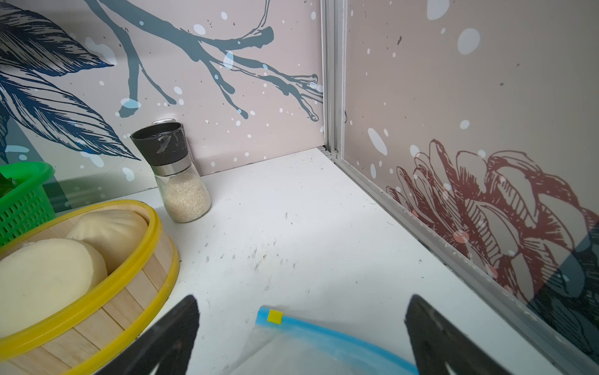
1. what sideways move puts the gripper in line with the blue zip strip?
left: 0.9cm
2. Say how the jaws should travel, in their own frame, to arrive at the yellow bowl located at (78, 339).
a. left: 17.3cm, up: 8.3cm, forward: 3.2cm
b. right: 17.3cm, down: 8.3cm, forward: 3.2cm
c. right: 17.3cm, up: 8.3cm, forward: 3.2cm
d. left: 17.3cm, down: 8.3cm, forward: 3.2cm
d. left: 17.3cm, down: 8.3cm, forward: 3.2cm
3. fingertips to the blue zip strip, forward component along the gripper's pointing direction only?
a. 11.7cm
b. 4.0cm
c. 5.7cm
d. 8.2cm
c. 5.7cm
